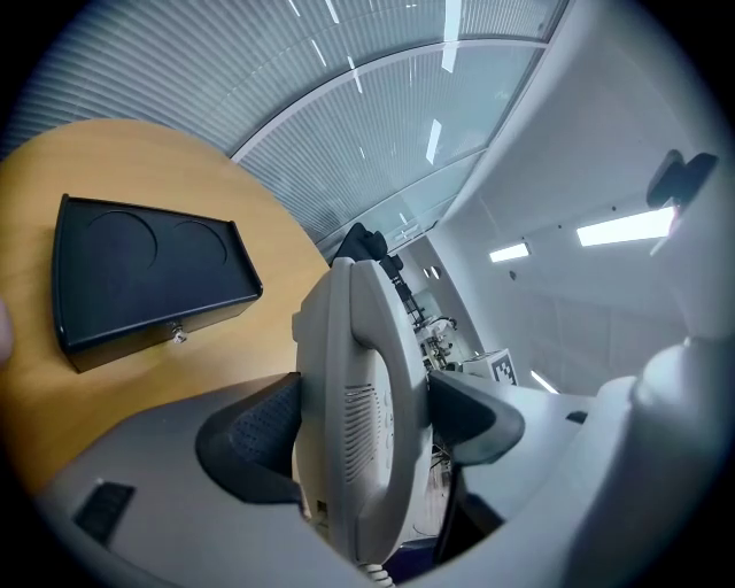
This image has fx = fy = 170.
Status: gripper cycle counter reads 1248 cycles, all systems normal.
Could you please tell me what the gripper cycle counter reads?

The gripper cycle counter reads 1248 cycles.

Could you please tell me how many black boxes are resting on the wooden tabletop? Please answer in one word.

One

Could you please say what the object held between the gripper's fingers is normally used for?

Making and receiving calls.

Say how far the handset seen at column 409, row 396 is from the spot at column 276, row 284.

About 1.3 feet

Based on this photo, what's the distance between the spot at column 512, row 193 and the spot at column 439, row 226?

About 7.0 feet

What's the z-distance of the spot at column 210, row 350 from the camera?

About 0.6 feet

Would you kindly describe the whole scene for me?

This is a wide-angle view of an indoor room, with a gripper holding a pale corded telephone in the foreground. A black box with a small metal lock sits on a light wooden table to the left. Behind it are ribbed translucent panels, some equipment in the background and bright ceiling lights.

